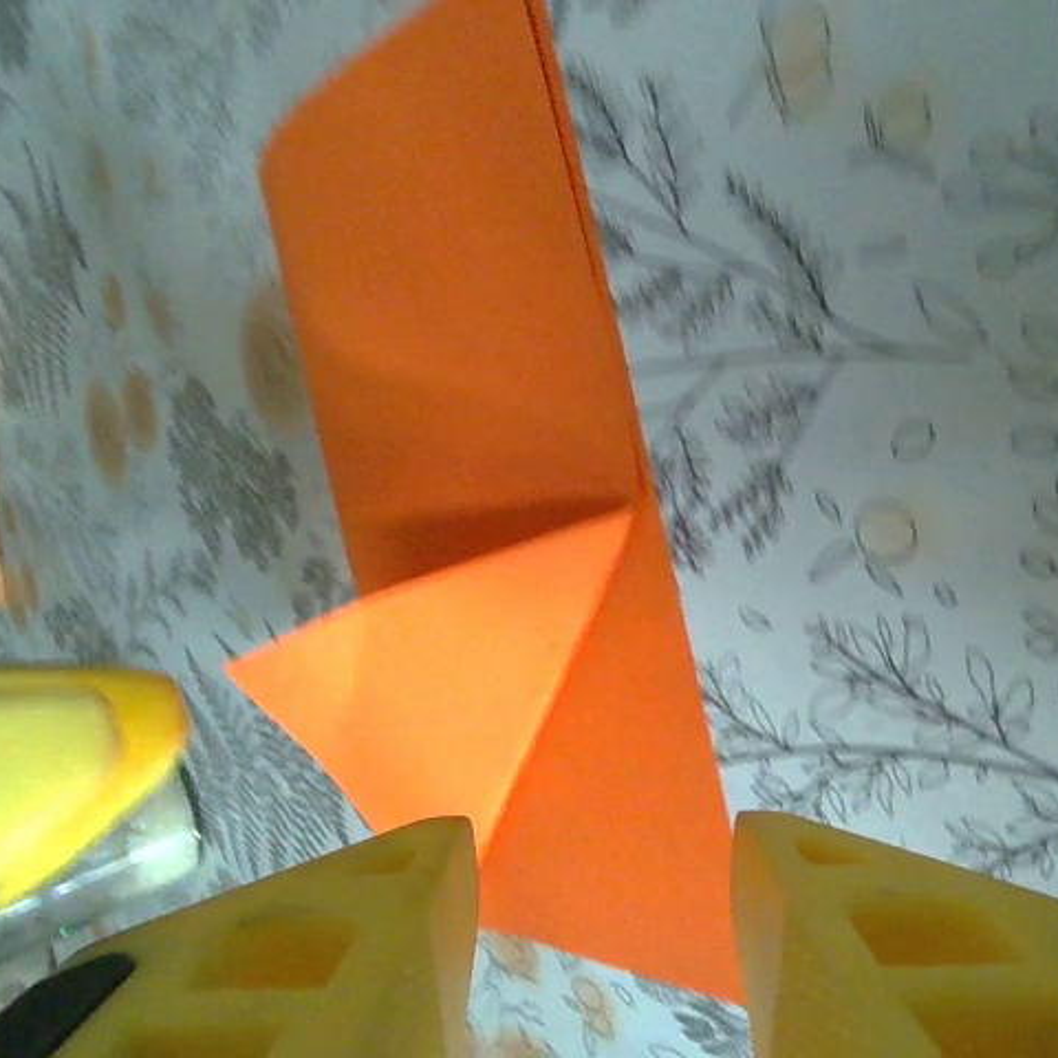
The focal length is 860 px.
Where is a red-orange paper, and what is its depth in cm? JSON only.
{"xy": [503, 684], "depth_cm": 17.7}
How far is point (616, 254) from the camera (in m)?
0.147
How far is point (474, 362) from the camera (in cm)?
17.6
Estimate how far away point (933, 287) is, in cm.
11.3
